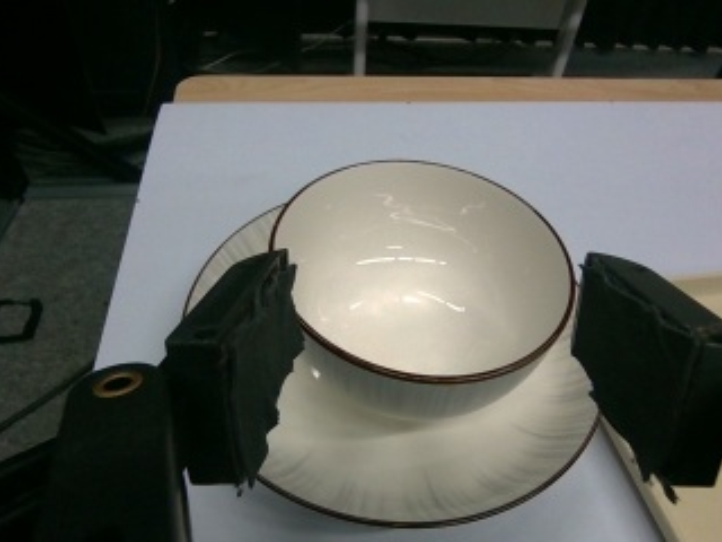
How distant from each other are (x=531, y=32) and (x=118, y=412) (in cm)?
236.0

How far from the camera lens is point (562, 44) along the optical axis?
1663 mm

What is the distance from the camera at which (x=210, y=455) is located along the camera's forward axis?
0.07 metres

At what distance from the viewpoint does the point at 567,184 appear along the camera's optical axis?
13.69 inches

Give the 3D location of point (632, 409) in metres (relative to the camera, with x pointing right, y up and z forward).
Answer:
(0.046, -0.023, 0.080)

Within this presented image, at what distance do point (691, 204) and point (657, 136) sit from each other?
0.10 meters

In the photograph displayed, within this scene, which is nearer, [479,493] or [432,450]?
[479,493]

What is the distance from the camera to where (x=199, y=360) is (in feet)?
0.23

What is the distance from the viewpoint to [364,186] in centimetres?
22.5

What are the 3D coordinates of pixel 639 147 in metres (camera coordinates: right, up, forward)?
(0.231, 0.102, 0.391)

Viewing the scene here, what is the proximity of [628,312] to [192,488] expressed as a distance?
0.17 meters

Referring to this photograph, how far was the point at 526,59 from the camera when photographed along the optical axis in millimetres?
2016

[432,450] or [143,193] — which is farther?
[143,193]

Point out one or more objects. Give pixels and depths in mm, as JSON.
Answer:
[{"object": "plate", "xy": [364, 475], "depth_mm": 189}, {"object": "bowl", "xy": [425, 276], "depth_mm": 252}]

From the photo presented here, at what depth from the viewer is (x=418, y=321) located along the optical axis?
24.5 cm

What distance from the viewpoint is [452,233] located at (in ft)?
0.78

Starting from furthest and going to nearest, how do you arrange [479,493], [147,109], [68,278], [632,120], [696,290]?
[147,109]
[68,278]
[632,120]
[696,290]
[479,493]

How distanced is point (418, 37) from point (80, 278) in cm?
159.0
